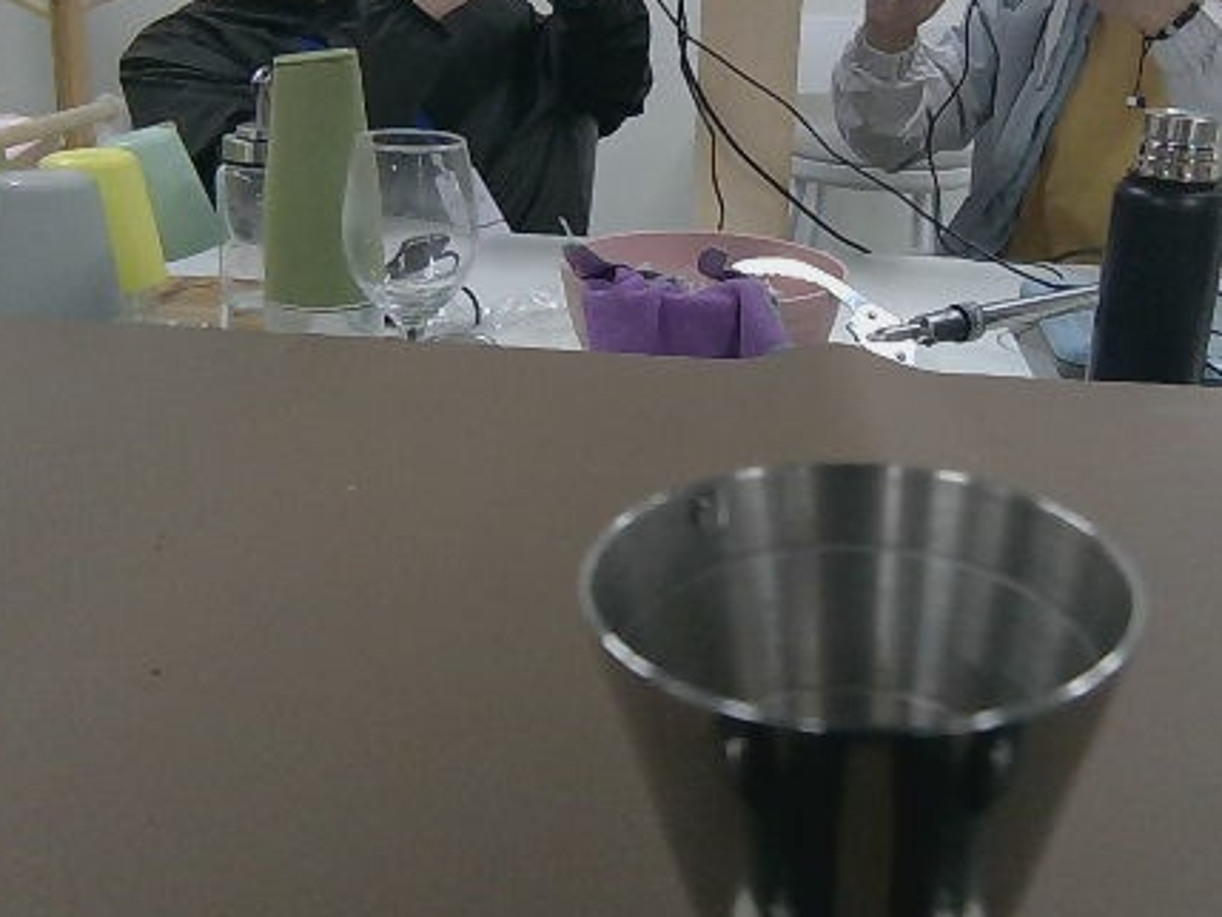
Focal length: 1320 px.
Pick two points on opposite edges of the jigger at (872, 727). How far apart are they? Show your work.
Real span ≈ 5.9 cm
Endpoints: (628, 727), (1092, 727)
Span in pixels = 1092 - 628 = 464 px
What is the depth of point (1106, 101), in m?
1.548
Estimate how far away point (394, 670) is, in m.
0.392
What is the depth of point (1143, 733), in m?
0.381
